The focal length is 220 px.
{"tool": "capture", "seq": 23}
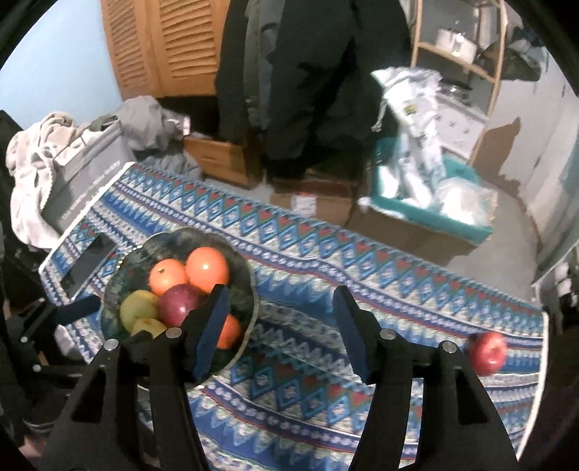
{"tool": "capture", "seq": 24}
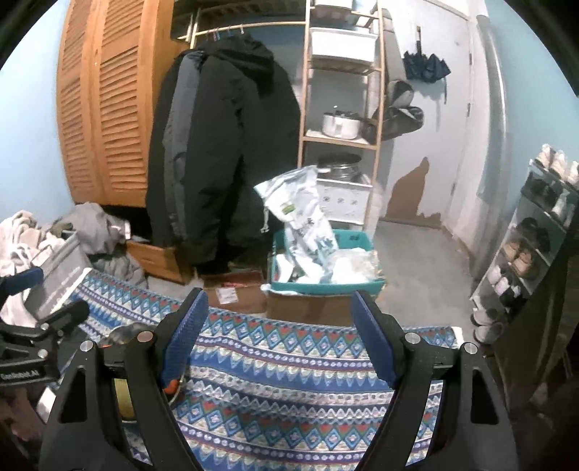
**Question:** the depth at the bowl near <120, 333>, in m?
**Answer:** In this image, the depth of the bowl near <120, 333> is roughly 0.388 m.

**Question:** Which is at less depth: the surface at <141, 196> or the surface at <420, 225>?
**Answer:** Of the surface at <141, 196> and the surface at <420, 225>, nearest the camera position is the surface at <141, 196>.

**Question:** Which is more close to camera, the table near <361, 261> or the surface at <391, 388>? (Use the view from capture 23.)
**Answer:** When the table near <361, 261> and the surface at <391, 388> are compared by distance to the camera, the closer is the surface at <391, 388>.

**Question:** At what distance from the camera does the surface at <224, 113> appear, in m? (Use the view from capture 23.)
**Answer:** Looking through the camera, the surface at <224, 113> is about 0.574 m away.

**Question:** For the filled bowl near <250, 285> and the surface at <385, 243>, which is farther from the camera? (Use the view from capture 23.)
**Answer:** Between the filled bowl near <250, 285> and the surface at <385, 243>, the greater distance from the camera belongs to the surface at <385, 243>.

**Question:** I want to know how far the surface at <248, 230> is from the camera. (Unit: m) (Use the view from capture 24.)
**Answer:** The estimated depth of the surface at <248, 230> from the camera is 0.753 m.

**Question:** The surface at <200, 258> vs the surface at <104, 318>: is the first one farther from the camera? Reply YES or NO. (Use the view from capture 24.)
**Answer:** YES

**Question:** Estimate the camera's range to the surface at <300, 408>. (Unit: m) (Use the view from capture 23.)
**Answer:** The camera sees the surface at <300, 408> at a depth of 0.203 m.

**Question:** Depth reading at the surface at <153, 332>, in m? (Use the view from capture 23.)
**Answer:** The distance between the lens and the surface at <153, 332> is 0.199 m.

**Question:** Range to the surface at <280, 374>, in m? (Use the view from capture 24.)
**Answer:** The camera depth at the surface at <280, 374> is 0.382 m.

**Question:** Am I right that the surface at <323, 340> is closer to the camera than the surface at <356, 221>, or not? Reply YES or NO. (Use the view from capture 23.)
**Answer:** YES

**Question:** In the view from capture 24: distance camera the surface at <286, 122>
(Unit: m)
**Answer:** From the lens, the surface at <286, 122> is about 0.756 m away.

